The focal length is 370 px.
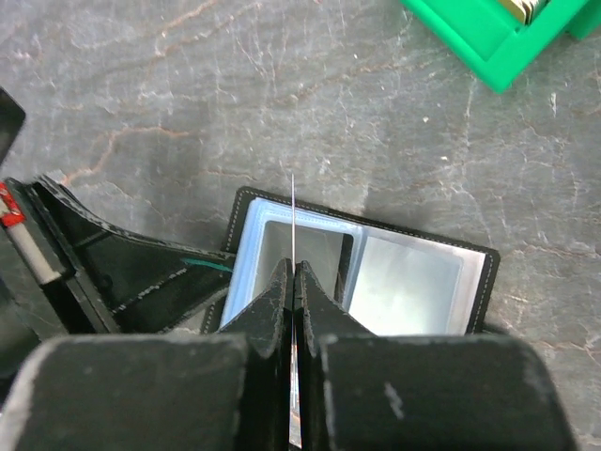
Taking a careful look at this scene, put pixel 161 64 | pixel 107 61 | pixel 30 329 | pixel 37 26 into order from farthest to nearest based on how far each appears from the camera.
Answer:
pixel 37 26, pixel 107 61, pixel 161 64, pixel 30 329

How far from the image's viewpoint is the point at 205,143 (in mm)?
275

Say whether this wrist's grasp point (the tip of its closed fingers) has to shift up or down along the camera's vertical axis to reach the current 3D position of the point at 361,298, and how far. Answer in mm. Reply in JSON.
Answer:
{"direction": "down", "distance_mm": 25}

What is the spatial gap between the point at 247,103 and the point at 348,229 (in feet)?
0.395

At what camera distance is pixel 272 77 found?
258 mm

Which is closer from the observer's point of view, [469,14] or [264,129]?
[469,14]

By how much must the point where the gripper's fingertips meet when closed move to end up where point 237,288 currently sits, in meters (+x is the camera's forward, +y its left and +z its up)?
(0.064, 0.034, -0.018)

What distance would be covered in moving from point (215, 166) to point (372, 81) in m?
0.124

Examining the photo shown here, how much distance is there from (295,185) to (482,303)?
0.133 m

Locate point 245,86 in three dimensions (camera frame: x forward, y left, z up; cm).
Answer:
(26.6, 3.9, 10.1)

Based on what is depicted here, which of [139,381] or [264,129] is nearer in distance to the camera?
[139,381]

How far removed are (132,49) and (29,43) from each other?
135 mm

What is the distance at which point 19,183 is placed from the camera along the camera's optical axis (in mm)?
169

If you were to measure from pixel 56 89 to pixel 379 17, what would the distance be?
295 millimetres

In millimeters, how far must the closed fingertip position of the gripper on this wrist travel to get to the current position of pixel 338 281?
77

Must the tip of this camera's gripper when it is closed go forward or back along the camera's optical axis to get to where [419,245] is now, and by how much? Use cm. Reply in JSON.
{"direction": "forward", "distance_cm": 6.5}

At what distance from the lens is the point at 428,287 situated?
21.1 centimetres

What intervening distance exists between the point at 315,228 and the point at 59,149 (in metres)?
0.262

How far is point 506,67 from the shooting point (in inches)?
6.73

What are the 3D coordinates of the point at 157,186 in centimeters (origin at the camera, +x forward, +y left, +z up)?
(28.8, 11.1, 3.2)

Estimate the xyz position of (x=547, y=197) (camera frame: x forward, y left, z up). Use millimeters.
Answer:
(195, -133, 16)

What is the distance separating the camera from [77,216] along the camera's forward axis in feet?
0.597

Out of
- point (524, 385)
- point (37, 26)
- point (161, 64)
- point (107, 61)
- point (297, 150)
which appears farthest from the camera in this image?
point (37, 26)

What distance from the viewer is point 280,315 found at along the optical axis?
0.300 ft

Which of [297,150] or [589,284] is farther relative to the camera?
[297,150]

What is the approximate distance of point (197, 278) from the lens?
0.690ft

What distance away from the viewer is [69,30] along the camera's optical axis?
337mm
